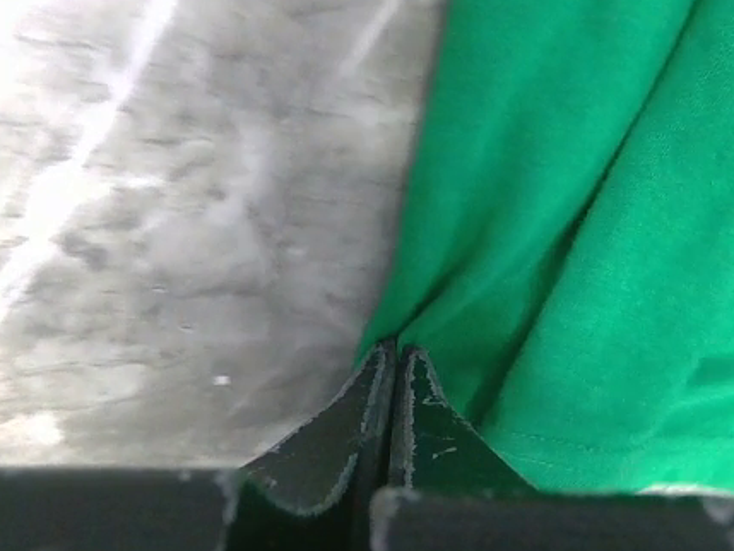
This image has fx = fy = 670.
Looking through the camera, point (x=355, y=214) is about 13.2 cm away.
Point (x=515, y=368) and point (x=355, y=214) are 5.7 cm apart.
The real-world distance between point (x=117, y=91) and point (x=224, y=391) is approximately 6.6 cm.
